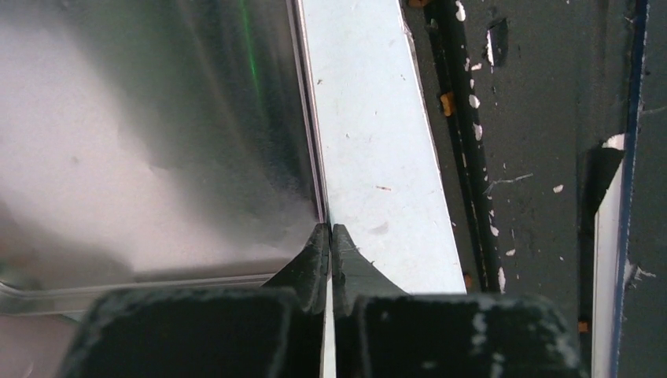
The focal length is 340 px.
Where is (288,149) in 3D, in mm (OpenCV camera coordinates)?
(-20, -17, 144)

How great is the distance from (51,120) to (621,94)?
0.229 m

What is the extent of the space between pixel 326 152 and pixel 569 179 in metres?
0.109

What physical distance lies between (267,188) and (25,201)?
0.382 ft

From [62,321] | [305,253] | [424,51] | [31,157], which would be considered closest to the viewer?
[305,253]

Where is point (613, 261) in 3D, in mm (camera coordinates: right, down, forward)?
(144, 37, 173)

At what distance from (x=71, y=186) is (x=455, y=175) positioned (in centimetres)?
17.6

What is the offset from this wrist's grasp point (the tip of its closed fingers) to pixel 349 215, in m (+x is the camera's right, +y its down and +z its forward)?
(0.009, -0.006, 0.011)

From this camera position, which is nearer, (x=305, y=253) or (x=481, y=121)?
(x=305, y=253)

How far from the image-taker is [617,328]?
0.199 metres

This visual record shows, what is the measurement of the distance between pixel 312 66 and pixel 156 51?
0.059 meters

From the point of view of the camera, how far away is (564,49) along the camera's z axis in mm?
123

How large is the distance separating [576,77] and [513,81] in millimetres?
24

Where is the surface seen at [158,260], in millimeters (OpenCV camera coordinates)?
(-93, 37, 177)

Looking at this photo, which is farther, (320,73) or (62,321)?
(62,321)

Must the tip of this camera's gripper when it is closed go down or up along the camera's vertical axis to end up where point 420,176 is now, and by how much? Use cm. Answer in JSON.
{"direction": "up", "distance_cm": 2.3}

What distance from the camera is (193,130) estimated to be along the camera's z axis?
14.0 cm

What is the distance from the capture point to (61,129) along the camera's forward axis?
0.460 ft

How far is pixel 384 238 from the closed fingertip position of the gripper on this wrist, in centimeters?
3.2

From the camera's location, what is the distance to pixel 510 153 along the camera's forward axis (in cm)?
14.4

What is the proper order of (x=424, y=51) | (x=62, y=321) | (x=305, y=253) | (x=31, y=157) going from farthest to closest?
(x=62, y=321), (x=31, y=157), (x=424, y=51), (x=305, y=253)

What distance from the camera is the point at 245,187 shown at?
0.154 meters

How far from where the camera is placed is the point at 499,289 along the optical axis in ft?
0.601

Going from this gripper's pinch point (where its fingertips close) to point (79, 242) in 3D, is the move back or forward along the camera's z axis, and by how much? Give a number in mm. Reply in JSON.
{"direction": "forward", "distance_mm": 22}

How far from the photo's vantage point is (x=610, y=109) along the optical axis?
0.439 feet

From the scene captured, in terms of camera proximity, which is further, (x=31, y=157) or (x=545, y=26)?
(x=31, y=157)

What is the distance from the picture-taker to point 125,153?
0.479 feet
